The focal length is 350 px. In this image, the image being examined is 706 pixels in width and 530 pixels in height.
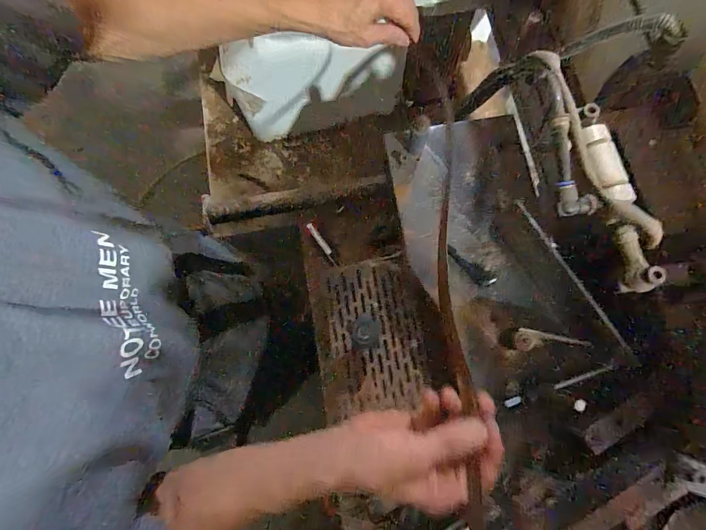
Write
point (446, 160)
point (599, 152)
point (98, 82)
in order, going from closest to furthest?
point (599, 152) < point (446, 160) < point (98, 82)

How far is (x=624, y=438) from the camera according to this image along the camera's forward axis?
0.35 meters

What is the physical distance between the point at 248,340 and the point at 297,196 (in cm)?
36.2

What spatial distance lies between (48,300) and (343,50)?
599 mm

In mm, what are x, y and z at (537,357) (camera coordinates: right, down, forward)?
(220, 110, 414)

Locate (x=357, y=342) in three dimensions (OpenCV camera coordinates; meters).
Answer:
(0.006, 0.111, 0.495)

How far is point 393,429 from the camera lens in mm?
294

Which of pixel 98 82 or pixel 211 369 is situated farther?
pixel 98 82

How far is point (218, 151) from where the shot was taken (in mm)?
854

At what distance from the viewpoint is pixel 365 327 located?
0.50m

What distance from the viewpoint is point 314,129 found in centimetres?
83.7

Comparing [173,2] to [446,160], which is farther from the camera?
[446,160]

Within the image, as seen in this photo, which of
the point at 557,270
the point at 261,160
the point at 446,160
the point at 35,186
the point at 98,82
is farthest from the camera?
the point at 98,82

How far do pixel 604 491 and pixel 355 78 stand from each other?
72.2 cm

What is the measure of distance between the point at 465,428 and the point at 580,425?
0.18m

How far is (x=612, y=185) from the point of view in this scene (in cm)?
32.5

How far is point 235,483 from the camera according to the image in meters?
0.32

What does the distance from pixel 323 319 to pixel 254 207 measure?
13.55 inches

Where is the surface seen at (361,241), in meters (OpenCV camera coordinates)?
(0.018, -0.052, 0.765)

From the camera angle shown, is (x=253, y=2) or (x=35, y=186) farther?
(x=253, y=2)

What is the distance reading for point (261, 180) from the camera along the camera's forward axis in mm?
835

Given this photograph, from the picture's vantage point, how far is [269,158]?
84.5 centimetres

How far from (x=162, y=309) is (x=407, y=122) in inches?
25.42
